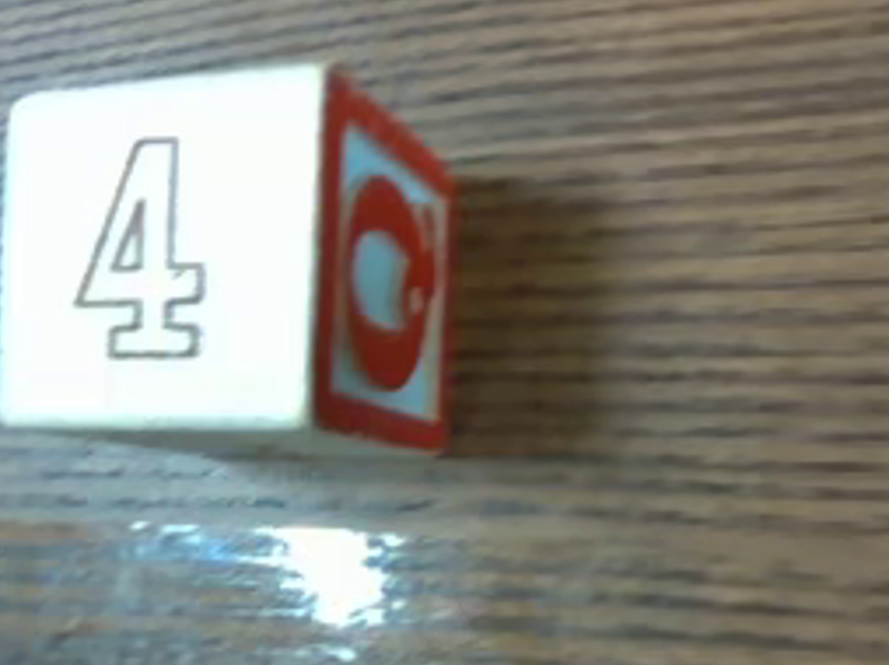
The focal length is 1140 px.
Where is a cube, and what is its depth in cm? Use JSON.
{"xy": [229, 239], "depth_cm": 9.0}
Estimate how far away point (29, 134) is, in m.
0.10
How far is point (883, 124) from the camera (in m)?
0.10
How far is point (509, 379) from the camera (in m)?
0.12
